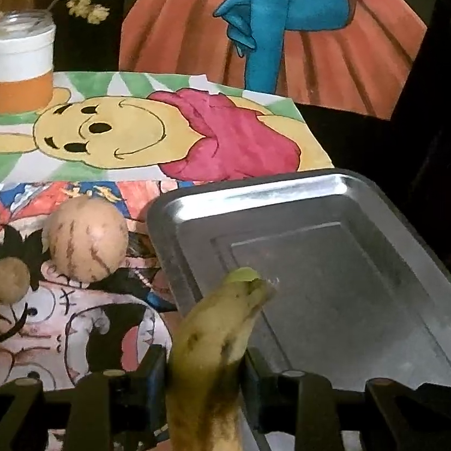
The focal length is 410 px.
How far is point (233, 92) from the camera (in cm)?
49.8
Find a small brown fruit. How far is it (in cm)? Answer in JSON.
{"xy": [10, 275], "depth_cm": 21.7}
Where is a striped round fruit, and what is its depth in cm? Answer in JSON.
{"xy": [85, 228], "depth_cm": 22.5}
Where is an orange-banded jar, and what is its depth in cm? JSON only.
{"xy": [16, 44], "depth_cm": 33.3}
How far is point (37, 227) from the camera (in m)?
0.278
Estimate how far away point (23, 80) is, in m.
0.365
